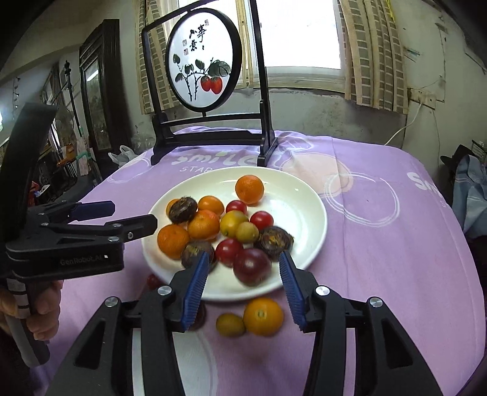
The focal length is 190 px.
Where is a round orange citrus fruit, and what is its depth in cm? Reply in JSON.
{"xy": [249, 187], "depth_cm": 28.1}
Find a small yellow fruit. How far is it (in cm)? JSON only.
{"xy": [230, 325], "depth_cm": 14.5}
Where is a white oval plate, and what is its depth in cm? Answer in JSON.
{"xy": [296, 208], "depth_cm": 27.6}
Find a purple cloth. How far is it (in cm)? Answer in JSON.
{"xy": [394, 244], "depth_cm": 19.7}
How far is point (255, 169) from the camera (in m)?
0.34
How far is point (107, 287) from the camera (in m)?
0.20
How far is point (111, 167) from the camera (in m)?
1.43
